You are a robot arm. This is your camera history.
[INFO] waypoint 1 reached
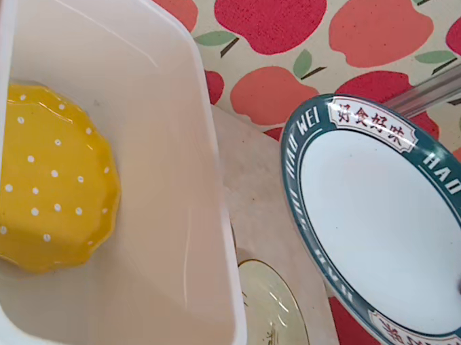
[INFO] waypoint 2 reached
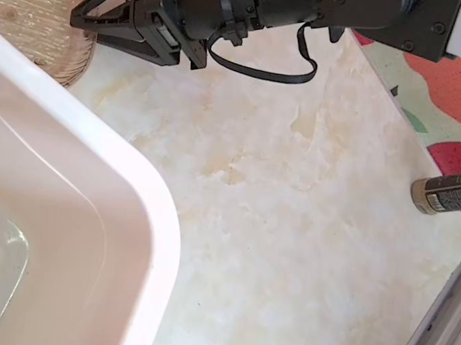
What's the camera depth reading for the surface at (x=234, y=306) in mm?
427 millimetres

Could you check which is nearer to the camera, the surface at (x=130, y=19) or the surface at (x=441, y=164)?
the surface at (x=130, y=19)

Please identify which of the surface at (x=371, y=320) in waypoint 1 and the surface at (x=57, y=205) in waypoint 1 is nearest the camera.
the surface at (x=371, y=320) in waypoint 1

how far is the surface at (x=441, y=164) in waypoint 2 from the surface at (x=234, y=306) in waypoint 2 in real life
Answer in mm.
404 millimetres

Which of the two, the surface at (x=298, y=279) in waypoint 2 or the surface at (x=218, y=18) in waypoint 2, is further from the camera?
the surface at (x=298, y=279) in waypoint 2

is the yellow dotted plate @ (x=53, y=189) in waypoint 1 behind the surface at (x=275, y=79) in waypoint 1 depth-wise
no

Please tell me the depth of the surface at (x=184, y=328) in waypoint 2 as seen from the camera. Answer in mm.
395 millimetres

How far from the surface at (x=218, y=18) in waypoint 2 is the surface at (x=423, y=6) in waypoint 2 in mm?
124 millimetres

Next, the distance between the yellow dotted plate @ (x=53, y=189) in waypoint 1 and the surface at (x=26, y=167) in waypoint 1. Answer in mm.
37 millimetres

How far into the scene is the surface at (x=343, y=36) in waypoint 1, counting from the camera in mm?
797 millimetres

